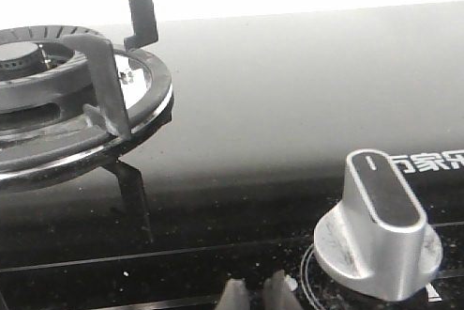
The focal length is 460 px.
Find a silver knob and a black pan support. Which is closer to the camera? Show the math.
Silver knob: at (380, 227), depth ≈ 13.0 cm
Black pan support: at (41, 88), depth ≈ 27.5 cm
Comparison: 13.0 < 27.5
Answer: silver knob
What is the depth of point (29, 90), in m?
0.273
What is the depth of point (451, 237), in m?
0.191
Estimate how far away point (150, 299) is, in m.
0.176
